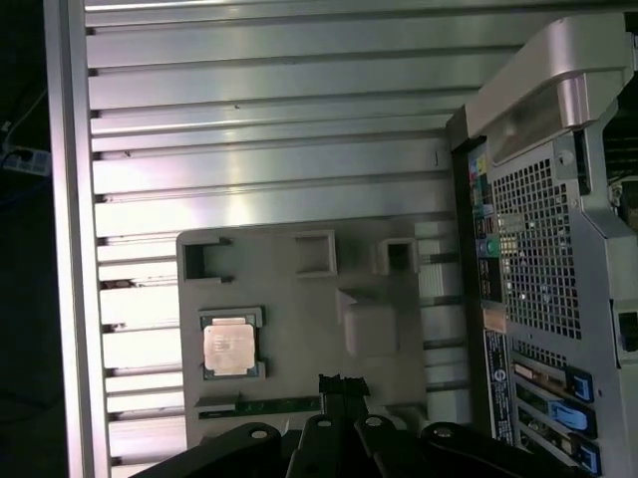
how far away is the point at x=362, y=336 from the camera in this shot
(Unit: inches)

8.6 in

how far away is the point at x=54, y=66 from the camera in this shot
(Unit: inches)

14.2 in

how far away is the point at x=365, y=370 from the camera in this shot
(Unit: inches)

14.0 in

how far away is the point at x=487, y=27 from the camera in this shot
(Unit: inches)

14.9 in

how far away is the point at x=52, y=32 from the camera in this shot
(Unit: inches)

14.2 in

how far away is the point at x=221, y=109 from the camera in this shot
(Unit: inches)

14.5 in

